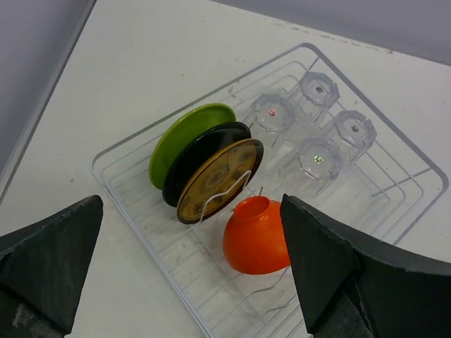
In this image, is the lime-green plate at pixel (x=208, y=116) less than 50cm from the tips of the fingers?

Yes

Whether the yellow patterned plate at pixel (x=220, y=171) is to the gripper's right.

Yes

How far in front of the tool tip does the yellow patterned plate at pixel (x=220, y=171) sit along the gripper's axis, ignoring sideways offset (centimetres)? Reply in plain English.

17.2cm or so.

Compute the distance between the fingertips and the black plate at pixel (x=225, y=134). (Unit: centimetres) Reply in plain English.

That's about 23.6cm.

